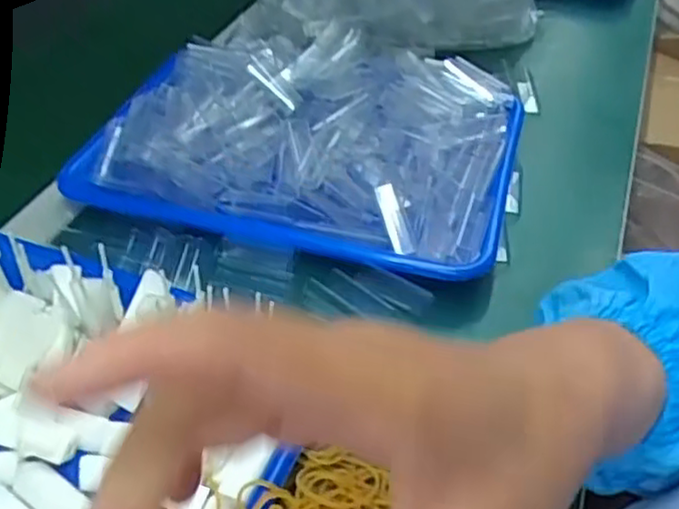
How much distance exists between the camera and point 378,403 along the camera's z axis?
0.539 ft

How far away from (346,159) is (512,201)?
0.134 m

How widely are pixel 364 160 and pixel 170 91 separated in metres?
0.189

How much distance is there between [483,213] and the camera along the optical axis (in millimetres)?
542

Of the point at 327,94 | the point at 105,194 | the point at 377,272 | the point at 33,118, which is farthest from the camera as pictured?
the point at 33,118

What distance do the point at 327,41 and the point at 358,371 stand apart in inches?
22.51

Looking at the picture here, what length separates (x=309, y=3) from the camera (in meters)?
0.732

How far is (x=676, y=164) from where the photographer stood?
939 millimetres

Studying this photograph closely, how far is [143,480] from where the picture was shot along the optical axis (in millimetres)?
170

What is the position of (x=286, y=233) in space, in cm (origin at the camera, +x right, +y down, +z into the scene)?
(-3.8, -1.5, 51.8)

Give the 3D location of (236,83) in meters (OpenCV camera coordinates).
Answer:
(-0.087, -0.145, 0.615)

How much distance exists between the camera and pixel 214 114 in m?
0.575

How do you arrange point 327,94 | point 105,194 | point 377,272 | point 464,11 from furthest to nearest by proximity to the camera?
point 464,11
point 327,94
point 105,194
point 377,272

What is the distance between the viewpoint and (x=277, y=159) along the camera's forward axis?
1.900 feet

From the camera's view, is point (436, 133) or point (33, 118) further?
point (33, 118)

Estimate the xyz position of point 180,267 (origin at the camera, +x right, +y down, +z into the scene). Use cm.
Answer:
(-11.8, 1.0, 53.7)

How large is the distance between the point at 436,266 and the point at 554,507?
29.7 centimetres

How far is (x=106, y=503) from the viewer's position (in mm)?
169

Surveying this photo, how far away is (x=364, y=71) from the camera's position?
623 mm

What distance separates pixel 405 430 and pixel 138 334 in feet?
0.208

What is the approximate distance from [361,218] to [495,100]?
177mm

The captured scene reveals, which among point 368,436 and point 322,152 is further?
point 322,152

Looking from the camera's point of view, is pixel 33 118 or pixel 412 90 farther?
pixel 33 118
